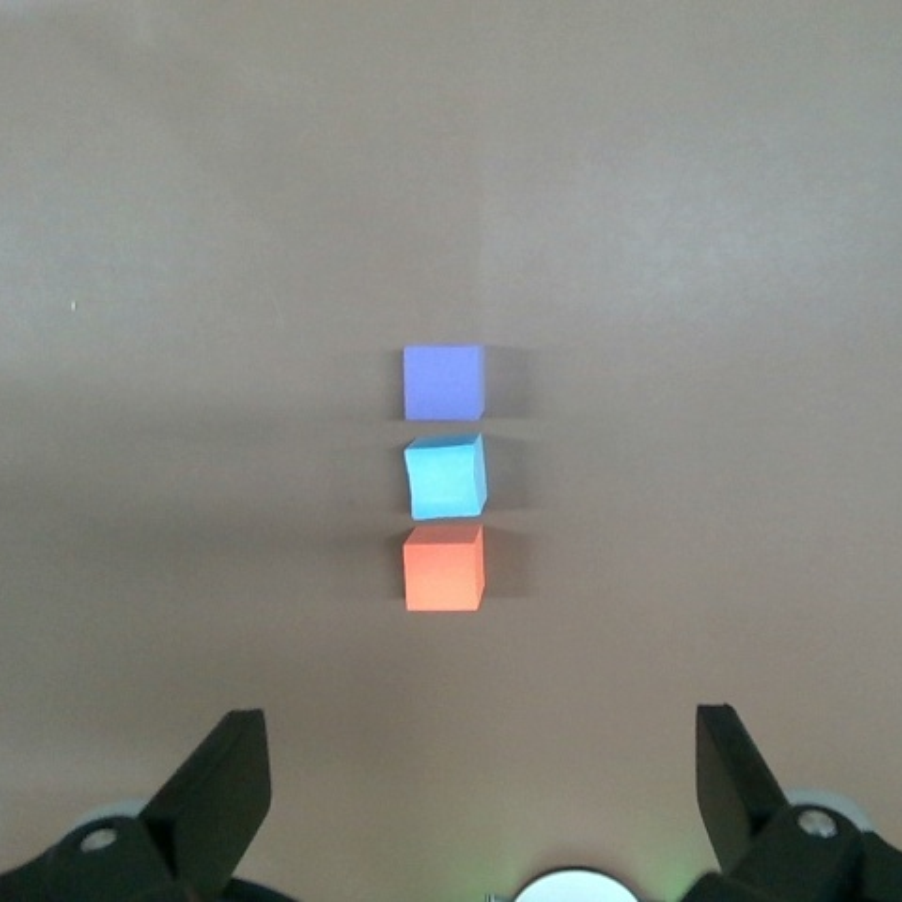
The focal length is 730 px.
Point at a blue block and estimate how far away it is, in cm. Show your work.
Pixel: (444, 465)
Edge pixels: (442, 435), (449, 516)
Size in the image = sqrt((449 - 442)^2 + (516 - 435)^2) = 81 px
Actual size ≈ 6.9 cm
Distance from the camera = focal length * actual size / size in the image = 730 * 6.9 / 81 = 62.2 cm
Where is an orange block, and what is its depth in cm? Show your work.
Pixel: (444, 553)
Edge pixels: (404, 567), (483, 567)
Size in the image = 483 - 404 = 79 px
Actual size ≈ 6.8 cm
Distance from the camera = focal length * actual size / size in the image = 730 * 6.8 / 79 = 62.8 cm
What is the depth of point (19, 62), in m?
0.610
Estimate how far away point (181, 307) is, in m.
0.647
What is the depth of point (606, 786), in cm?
72.8
